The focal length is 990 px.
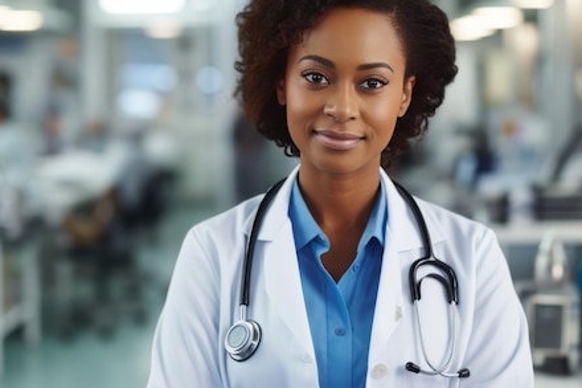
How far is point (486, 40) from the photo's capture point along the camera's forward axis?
40.8ft

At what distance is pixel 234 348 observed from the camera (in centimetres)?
154

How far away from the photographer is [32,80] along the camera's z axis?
13.5m

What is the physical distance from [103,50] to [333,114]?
455 inches

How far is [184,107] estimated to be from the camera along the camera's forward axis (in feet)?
42.3

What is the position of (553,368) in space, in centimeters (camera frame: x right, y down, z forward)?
(76, 51, 286)

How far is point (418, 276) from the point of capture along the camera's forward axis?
161cm

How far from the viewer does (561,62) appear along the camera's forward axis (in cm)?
612

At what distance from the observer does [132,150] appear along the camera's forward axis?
7218 millimetres

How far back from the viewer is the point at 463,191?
24.4 feet

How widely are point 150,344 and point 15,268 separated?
2545 mm

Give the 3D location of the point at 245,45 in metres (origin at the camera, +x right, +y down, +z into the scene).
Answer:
(-0.08, -0.25, 1.65)

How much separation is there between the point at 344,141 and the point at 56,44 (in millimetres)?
12442

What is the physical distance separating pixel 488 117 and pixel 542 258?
29.2 feet

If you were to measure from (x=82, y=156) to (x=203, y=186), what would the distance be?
390 cm

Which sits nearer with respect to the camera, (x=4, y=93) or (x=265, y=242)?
(x=265, y=242)

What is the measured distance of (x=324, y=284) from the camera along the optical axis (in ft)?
5.27

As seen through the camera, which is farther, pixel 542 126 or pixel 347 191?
pixel 542 126

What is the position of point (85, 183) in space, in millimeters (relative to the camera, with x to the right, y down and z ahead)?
(-1652, -85, 7940)

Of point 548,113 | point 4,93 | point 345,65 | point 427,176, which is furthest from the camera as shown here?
point 427,176

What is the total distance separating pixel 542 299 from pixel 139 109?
34.1 feet

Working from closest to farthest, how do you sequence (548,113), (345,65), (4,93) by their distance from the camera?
(345,65) → (548,113) → (4,93)

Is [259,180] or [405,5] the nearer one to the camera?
[405,5]
